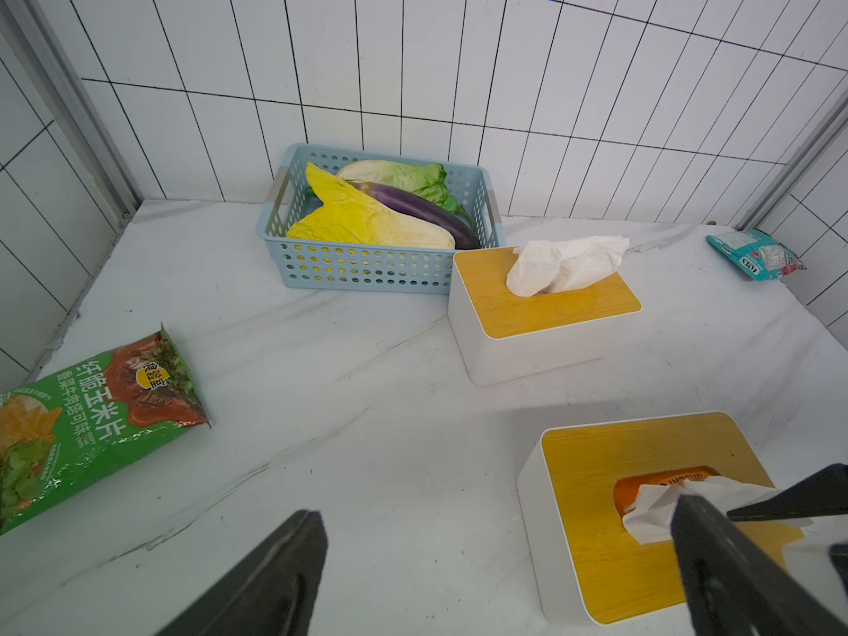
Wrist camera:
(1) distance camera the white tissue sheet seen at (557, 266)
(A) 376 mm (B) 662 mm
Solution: (A) 376 mm
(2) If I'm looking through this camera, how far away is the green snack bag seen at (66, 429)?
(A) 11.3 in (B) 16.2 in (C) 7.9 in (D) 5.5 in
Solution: (A) 11.3 in
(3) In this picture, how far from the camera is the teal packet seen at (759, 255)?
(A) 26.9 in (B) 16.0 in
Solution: (A) 26.9 in
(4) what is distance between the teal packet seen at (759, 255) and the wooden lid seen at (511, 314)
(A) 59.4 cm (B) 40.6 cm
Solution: (A) 59.4 cm
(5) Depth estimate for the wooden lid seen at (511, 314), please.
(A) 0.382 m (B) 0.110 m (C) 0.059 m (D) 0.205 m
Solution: (A) 0.382 m
